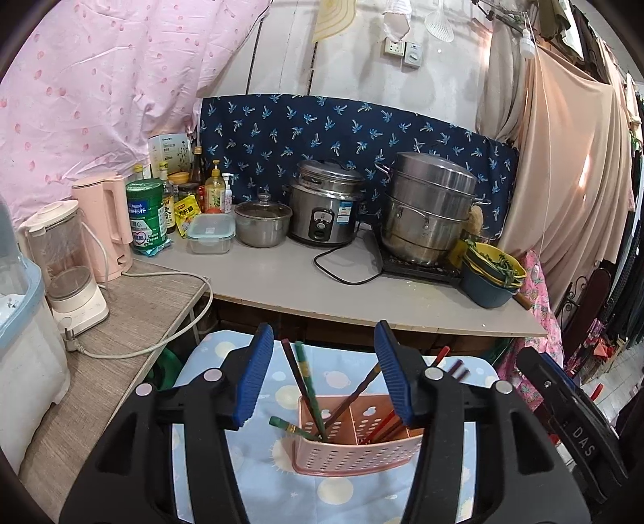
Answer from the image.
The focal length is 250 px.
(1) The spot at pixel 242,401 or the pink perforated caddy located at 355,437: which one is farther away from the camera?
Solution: the pink perforated caddy located at 355,437
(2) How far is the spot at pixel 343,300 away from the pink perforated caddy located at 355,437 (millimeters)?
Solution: 379 millimetres
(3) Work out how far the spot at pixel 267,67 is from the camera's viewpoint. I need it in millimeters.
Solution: 849 millimetres
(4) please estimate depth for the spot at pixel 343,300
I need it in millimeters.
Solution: 598 millimetres
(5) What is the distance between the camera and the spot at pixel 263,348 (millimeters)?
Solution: 104 millimetres
